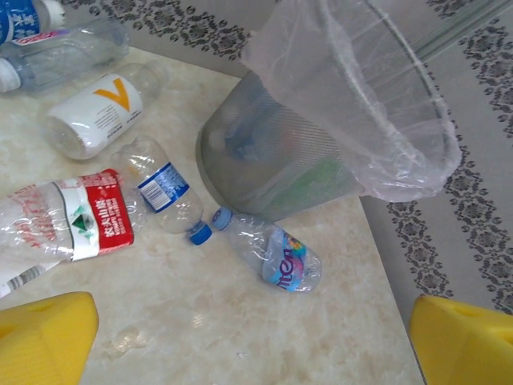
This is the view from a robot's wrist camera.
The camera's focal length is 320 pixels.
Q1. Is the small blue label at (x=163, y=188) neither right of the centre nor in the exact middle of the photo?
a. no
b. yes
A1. b. yes

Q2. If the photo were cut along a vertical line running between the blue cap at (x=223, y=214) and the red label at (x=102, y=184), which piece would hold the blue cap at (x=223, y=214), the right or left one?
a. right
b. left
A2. a. right

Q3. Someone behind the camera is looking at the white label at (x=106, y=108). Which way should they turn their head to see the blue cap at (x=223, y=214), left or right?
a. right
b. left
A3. a. right

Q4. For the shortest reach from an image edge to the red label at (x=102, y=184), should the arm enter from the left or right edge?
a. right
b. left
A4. b. left

